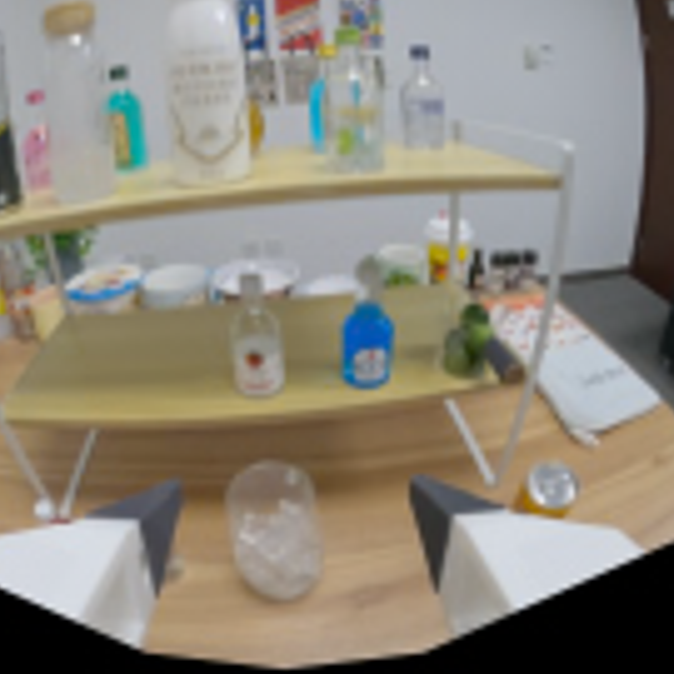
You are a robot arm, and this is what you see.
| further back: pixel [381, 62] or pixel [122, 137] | Pixel [381, 62]. |
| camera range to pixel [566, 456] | 46.8 centimetres. |
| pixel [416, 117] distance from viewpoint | 34.7 centimetres. |
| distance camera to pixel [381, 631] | 30.9 centimetres. |
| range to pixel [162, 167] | 34.6 centimetres. |
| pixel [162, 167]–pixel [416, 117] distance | 23.4 centimetres. |
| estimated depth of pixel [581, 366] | 58.9 centimetres. |
